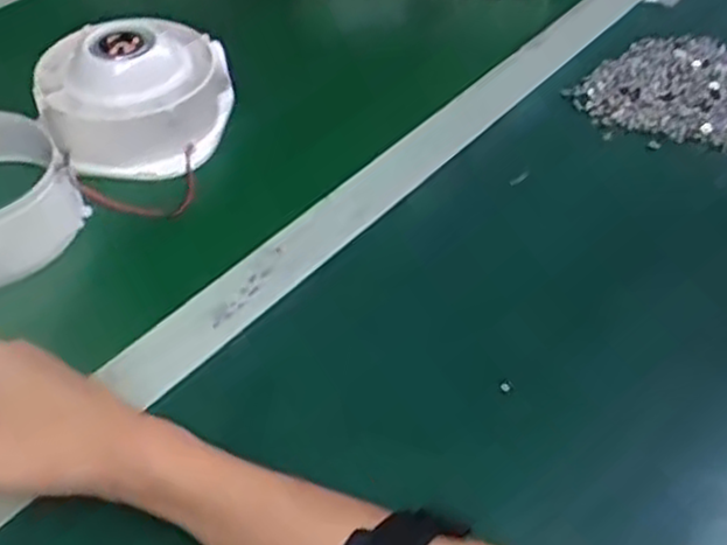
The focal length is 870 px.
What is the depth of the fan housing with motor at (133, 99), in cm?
63.6
